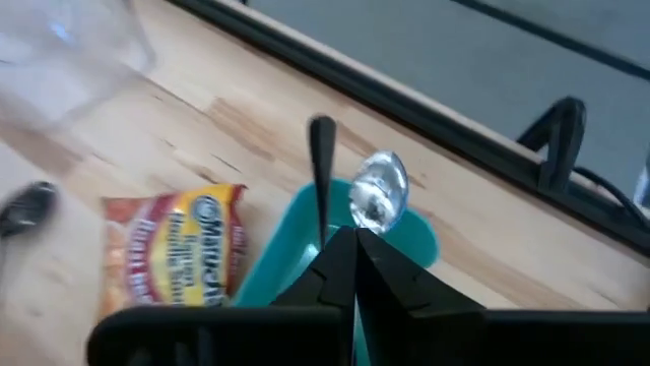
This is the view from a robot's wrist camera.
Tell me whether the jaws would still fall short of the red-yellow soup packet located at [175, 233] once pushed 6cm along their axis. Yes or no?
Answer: yes
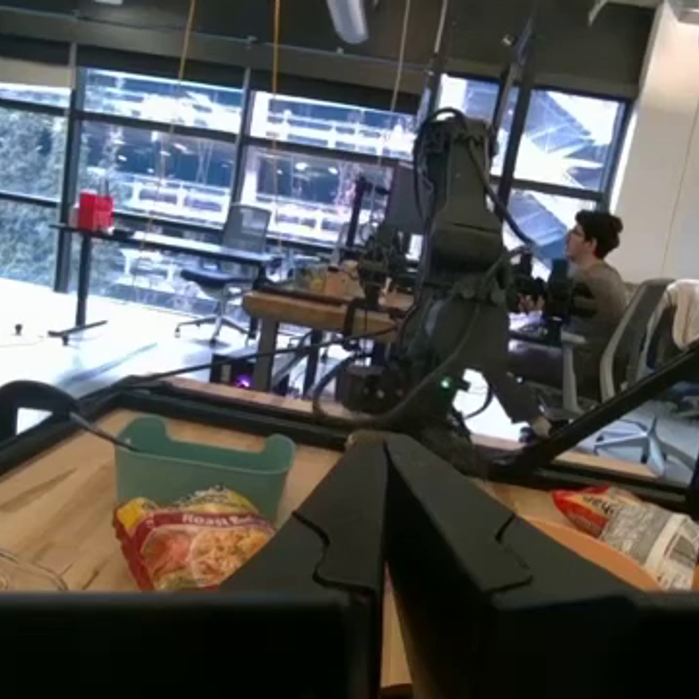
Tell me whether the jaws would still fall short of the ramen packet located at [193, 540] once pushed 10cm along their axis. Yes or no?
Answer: yes
